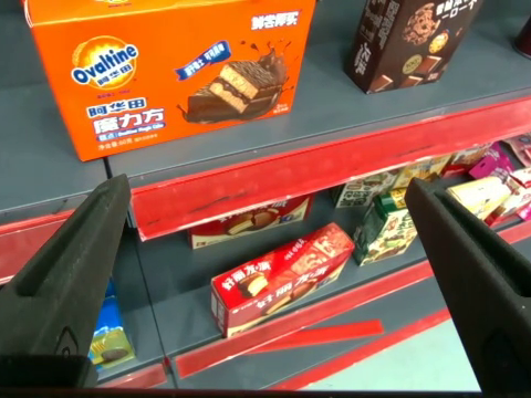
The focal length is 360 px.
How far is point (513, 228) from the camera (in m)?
0.713
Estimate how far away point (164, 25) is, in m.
0.210
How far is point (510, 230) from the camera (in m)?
0.715
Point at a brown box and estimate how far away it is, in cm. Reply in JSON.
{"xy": [413, 40], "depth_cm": 30.1}
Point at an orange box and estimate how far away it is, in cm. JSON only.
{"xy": [169, 72], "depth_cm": 23.2}
